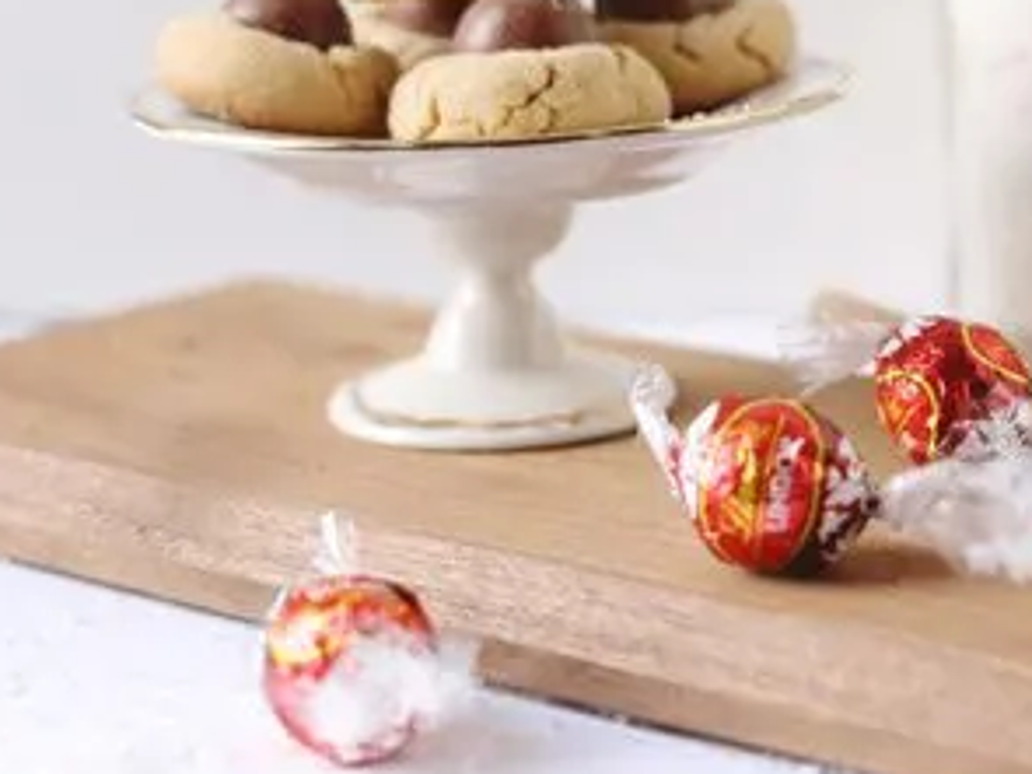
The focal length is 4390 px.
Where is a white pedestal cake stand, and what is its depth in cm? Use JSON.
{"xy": [495, 257], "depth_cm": 92.7}
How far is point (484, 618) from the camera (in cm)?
82.0
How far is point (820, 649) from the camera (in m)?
0.780
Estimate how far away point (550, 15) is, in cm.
87.8
